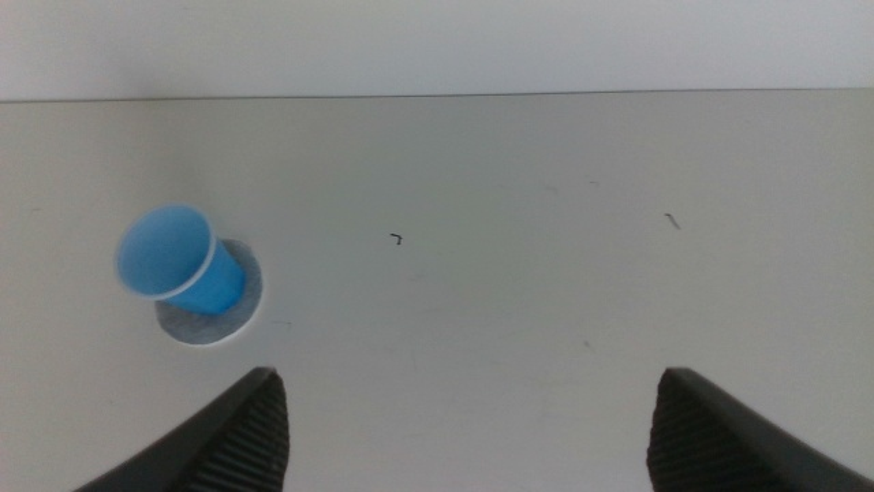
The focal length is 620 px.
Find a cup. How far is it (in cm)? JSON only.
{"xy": [178, 268], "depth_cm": 43.6}
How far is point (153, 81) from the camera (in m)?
0.548
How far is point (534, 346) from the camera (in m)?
0.453
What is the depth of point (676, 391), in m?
0.106
